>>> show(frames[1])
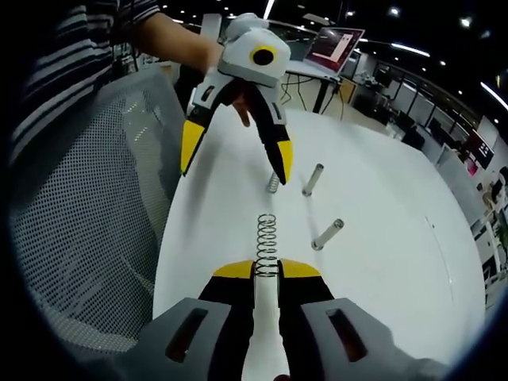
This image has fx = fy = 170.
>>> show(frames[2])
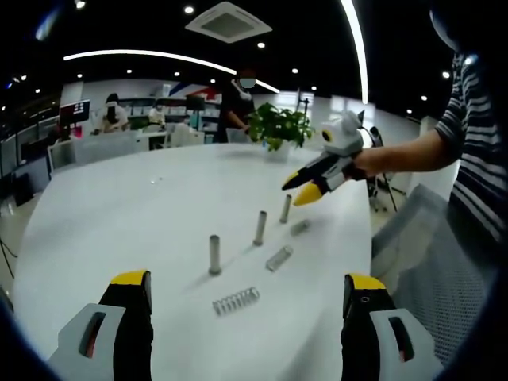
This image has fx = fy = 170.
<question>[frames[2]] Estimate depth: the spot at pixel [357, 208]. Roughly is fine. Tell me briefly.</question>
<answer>About 0.44m.</answer>
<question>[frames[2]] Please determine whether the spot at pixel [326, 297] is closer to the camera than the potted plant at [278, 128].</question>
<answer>yes</answer>
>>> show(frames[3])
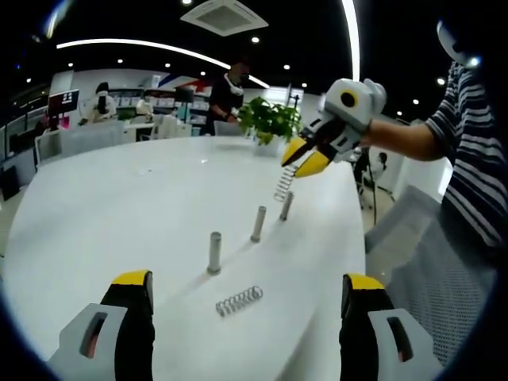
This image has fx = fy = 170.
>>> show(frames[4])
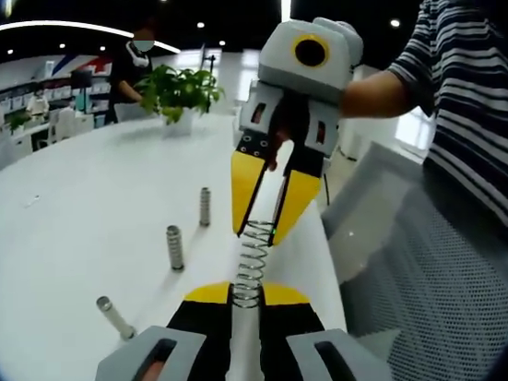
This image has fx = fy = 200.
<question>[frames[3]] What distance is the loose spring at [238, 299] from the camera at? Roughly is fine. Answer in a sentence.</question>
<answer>It's 0.16m away.</answer>
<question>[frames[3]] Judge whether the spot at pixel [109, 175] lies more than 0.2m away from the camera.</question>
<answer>yes</answer>
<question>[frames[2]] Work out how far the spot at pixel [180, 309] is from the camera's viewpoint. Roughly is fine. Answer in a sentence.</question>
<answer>It's roughly 0.14m from the lens.</answer>
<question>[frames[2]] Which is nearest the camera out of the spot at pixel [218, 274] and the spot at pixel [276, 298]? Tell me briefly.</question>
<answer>The spot at pixel [276, 298], I think.</answer>
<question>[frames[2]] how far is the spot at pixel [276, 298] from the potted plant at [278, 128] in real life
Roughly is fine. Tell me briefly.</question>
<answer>Roughly 0.85m in a straight line.</answer>
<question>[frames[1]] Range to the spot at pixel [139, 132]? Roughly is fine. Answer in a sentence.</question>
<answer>The depth is 0.19m.</answer>
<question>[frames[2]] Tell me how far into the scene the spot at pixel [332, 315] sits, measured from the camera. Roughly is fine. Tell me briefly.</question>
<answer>Roughly 0.15m from the viewpoint.</answer>
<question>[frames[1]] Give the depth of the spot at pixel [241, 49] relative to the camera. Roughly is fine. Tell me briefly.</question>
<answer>About 0.13m.</answer>
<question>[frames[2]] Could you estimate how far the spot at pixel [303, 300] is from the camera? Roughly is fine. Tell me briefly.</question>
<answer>0.17m.</answer>
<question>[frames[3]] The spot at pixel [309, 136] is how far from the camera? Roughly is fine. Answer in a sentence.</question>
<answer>It's 0.22m away.</answer>
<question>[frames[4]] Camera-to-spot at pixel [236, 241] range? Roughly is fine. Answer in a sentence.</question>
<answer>It's roughly 0.26m from the lens.</answer>
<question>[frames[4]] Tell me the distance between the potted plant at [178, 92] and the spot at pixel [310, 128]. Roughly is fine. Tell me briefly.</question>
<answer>Just about 0.76m.</answer>
